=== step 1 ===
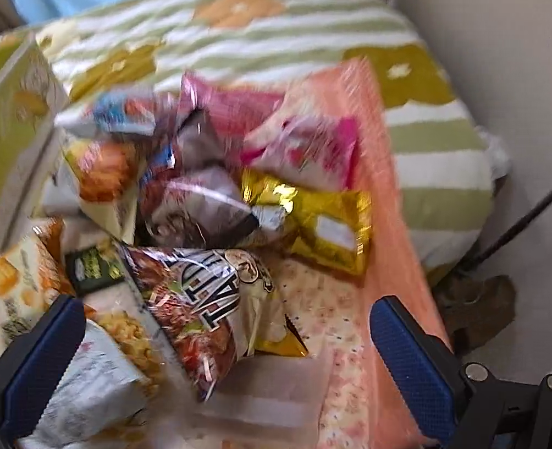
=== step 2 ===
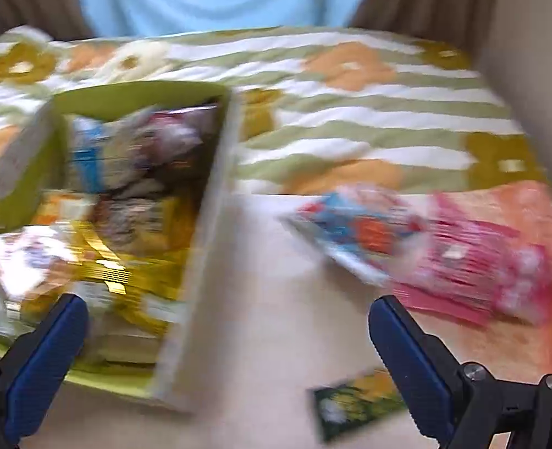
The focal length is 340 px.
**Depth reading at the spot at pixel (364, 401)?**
26.0 centimetres.

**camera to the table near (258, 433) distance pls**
About 24.7 centimetres from the camera.

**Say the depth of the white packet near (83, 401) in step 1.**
The depth is 14.1 centimetres.

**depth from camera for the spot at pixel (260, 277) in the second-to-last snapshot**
Depth: 22.0 centimetres.

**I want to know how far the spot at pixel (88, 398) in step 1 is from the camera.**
Estimated at 14.2 centimetres.

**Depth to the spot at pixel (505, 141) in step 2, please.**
It's roughly 69.6 centimetres from the lens.

